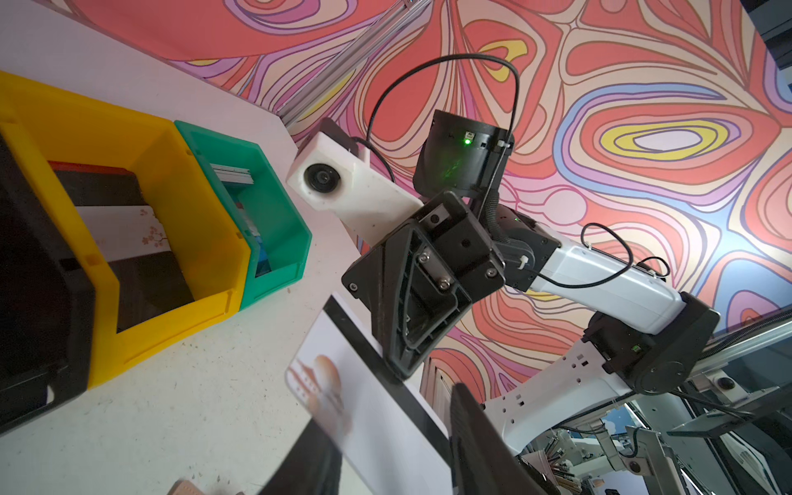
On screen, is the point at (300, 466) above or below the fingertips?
Below.
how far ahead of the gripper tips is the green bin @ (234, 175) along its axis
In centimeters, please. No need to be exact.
29 centimeters.
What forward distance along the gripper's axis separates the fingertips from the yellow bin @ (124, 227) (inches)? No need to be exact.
6 inches.
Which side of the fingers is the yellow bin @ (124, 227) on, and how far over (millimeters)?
Left 241 millimeters.
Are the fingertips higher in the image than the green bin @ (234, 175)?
No.
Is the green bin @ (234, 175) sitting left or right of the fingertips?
Left.
